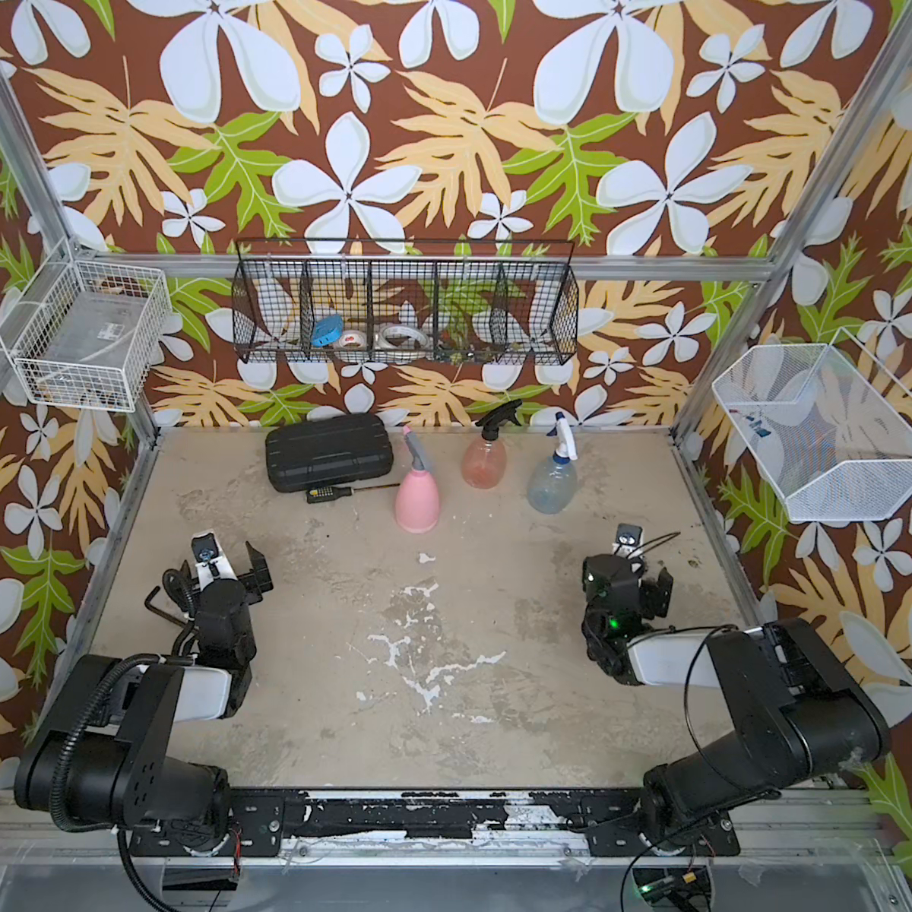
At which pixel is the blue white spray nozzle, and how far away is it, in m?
(564, 433), 0.989 m
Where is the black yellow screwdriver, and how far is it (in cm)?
(314, 494), 109.2 cm
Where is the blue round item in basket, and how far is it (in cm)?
(326, 330), 96.8 cm
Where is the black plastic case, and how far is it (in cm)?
(323, 451), 111.8 cm
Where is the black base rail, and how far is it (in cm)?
(232, 827), 75.0 cm
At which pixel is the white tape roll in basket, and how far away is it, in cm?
(397, 336), 100.2 cm
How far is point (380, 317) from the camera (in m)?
1.016
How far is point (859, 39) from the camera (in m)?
0.729
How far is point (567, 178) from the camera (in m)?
0.858
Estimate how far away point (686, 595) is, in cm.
99.0
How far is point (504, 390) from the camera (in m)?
1.193
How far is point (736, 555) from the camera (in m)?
1.091
